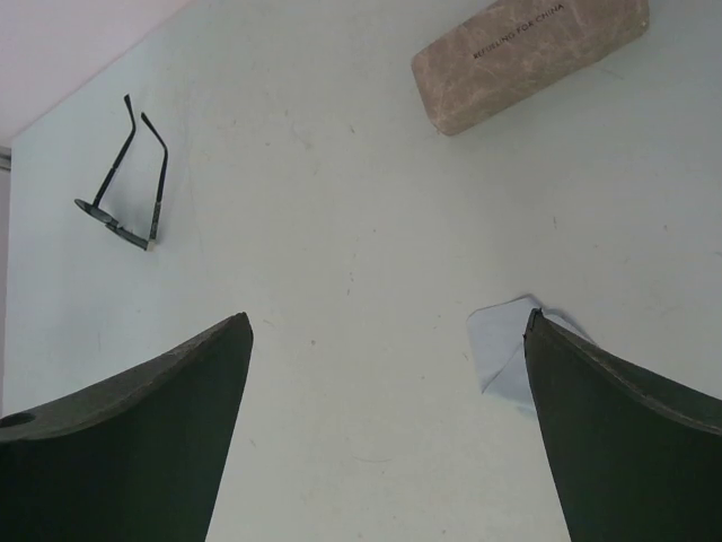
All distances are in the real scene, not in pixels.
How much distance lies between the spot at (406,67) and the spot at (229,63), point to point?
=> Just about 23.9 cm.
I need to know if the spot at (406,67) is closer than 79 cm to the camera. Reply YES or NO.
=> YES
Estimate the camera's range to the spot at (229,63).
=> Maybe 55.9 cm.
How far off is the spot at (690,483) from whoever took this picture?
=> Close to 6.4 cm.
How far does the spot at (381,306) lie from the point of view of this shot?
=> About 40.3 cm from the camera.
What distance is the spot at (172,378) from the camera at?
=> Estimated at 9.8 cm.
